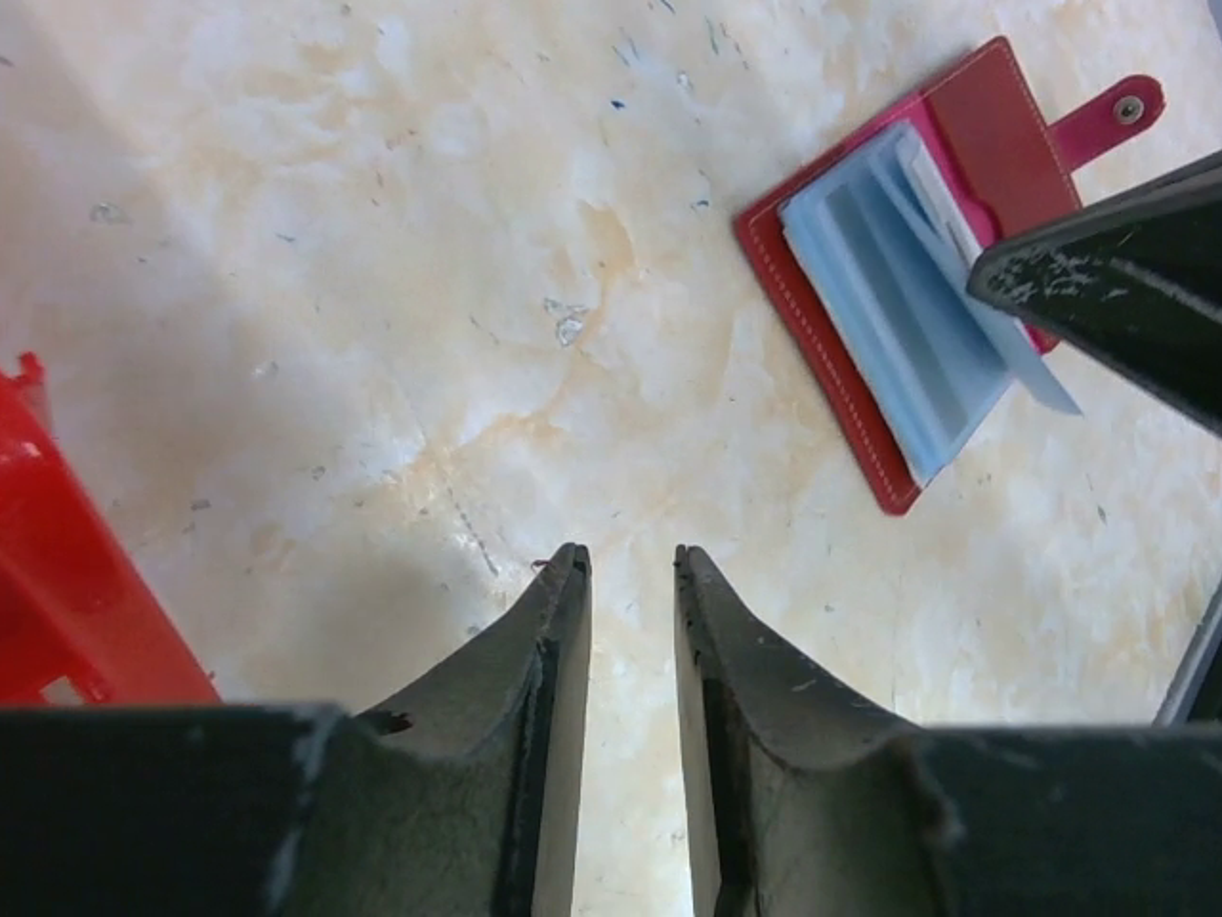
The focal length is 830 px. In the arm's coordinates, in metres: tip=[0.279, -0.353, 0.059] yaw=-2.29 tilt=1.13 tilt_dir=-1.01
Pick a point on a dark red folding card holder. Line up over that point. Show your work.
Dark red folding card holder: at (1007, 153)
Where the gripper would land: (527, 575)
Offset right in the image ≈ 0.181 m
Offset up in the image ≈ 0.156 m
Image right, in the arm's axes = (cos(yaw), sin(yaw)) = (cos(-2.29), sin(-2.29)) = (-0.659, -0.752)
Image up, in the arm's axes = (-sin(yaw), cos(yaw)) = (0.752, -0.659)
Move = offset right · image right + offset up · image up = 0.181 · (-0.659, -0.752) + 0.156 · (0.752, -0.659) = (-0.002, -0.239) m
New position = tip + move = (0.279, -0.353) + (-0.002, -0.239) = (0.277, -0.592) m
Length of the move = √((-0.002)² + (-0.239)²) = 0.239 m
Lined up before moving (within 0.02 m)? 0.239 ≥ 0.02, so no
